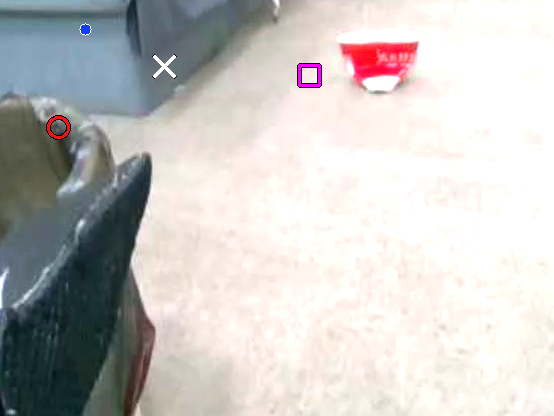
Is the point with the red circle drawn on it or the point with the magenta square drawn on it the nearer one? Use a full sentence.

Out of the point with the red circle drawn on it and the point with the magenta square drawn on it, closest to the camera is the point with the red circle drawn on it.

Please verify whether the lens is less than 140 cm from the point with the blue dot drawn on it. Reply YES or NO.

YES

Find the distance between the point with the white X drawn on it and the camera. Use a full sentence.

The point with the white X drawn on it has a depth from the camera of 101.3 cm.

